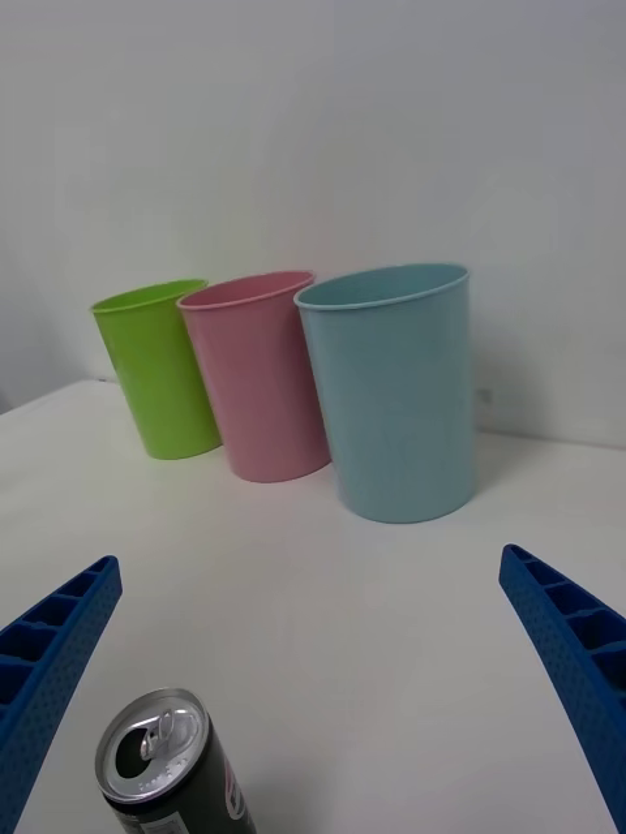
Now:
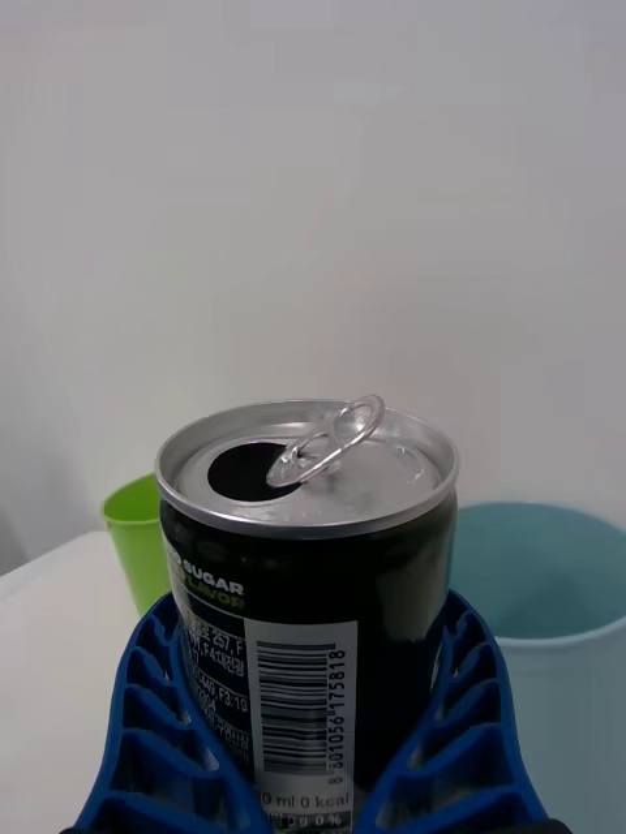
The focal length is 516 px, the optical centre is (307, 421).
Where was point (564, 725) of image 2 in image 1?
[405, 366]
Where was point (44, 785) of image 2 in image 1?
[65, 504]
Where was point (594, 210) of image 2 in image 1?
[461, 20]
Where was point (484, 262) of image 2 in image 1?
[385, 74]
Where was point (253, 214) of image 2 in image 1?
[206, 46]
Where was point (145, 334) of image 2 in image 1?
[120, 173]
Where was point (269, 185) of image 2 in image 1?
[218, 16]
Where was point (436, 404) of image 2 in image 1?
[354, 204]
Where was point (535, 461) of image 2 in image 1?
[426, 242]
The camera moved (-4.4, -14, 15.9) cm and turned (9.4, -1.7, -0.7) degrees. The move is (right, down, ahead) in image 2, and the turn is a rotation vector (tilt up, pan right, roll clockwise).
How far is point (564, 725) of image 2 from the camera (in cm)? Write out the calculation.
Match in image 1: (405, 366)
Lens distortion: too large to triangulate
Depth ≈ 27.7 cm
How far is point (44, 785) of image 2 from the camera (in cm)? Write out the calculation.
Match in image 1: (65, 504)
Lens distortion: too large to triangulate
Depth ≈ 49.3 cm
